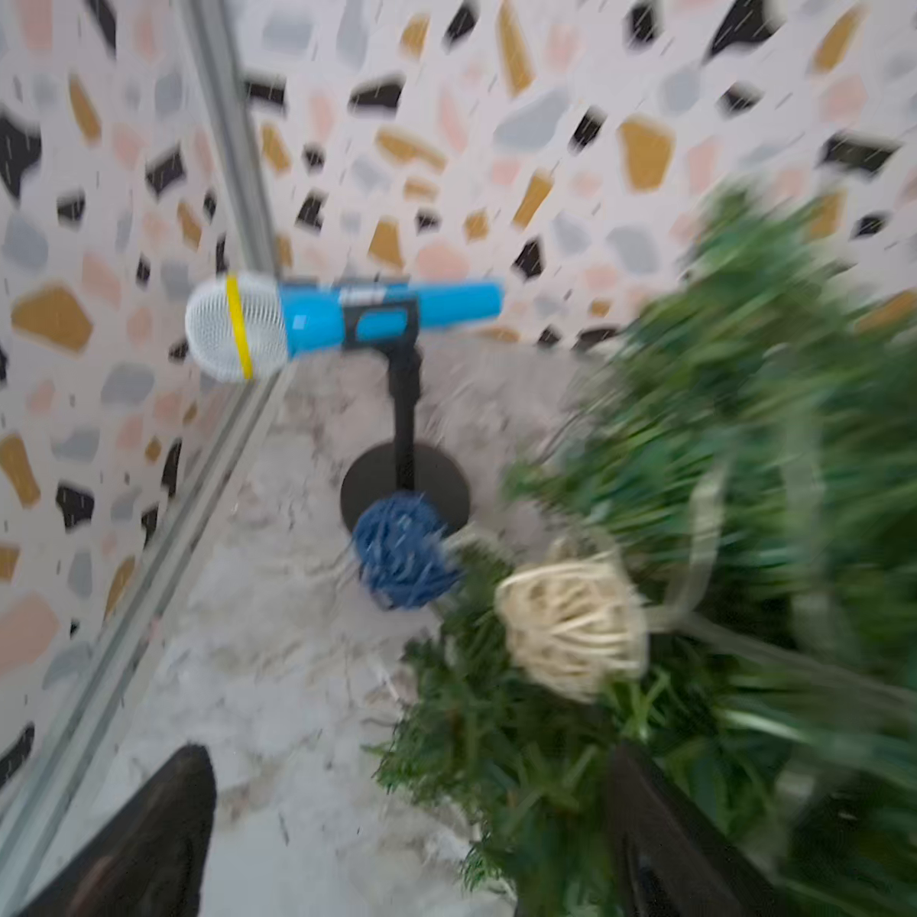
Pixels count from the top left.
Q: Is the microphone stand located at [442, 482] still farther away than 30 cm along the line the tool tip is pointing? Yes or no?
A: Yes.
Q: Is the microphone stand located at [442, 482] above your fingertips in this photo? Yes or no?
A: Yes.
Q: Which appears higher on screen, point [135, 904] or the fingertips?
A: In the shot, the fingertips appear higher than point [135, 904].
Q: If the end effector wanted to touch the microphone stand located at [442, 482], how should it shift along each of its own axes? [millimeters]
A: You'd move 30 mm to the right, 134 mm down and 364 mm forward.
